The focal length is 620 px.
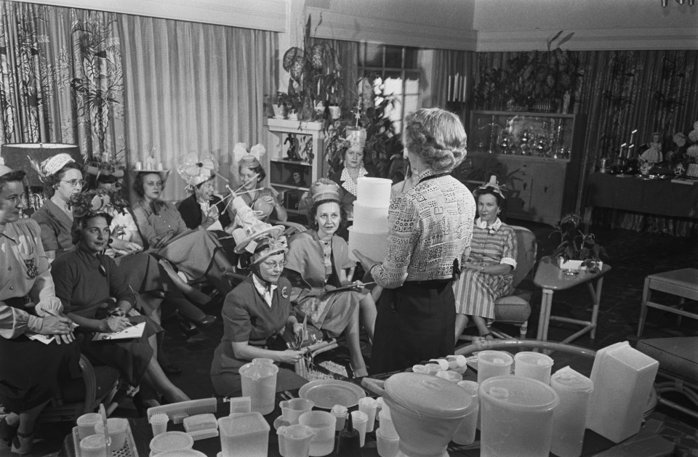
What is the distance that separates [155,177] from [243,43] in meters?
1.93

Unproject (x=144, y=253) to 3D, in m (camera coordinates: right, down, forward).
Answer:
(-1.29, 0.16, 3.90)

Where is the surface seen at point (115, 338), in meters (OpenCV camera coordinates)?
(-1.12, 0.53, 2.99)

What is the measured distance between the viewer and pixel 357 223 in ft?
7.52

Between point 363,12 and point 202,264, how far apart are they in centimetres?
401

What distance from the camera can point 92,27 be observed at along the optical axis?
4.39 m

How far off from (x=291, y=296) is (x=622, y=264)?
4142mm

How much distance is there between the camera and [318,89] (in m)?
6.36

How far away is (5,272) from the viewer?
9.20ft

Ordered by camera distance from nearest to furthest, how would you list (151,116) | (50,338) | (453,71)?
(50,338) → (151,116) → (453,71)

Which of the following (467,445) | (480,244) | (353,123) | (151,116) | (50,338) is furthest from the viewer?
(353,123)

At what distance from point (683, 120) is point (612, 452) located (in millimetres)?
6903

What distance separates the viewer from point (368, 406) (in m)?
1.71

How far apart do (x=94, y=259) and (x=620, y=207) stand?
6278 millimetres

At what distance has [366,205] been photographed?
224cm

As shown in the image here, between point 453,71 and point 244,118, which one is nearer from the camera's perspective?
point 244,118

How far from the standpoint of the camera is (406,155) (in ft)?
7.93

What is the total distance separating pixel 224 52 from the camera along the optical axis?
543 centimetres

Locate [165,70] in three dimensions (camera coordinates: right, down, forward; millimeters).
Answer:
(-1475, -1274, 4984)

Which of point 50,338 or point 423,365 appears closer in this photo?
point 423,365

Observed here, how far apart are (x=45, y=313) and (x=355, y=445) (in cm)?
188

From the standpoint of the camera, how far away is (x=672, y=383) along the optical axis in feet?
10.8

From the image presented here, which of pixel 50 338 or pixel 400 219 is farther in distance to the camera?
pixel 50 338
